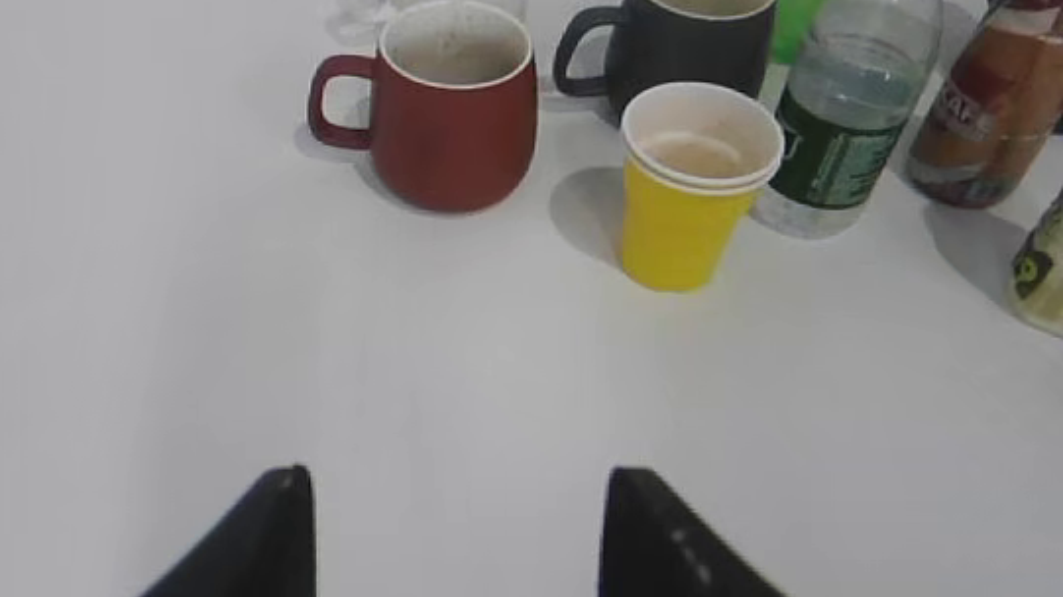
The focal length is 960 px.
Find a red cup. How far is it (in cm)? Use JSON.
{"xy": [454, 116], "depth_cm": 46.5}
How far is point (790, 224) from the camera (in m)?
0.504
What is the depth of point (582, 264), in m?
0.486
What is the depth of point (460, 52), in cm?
52.3
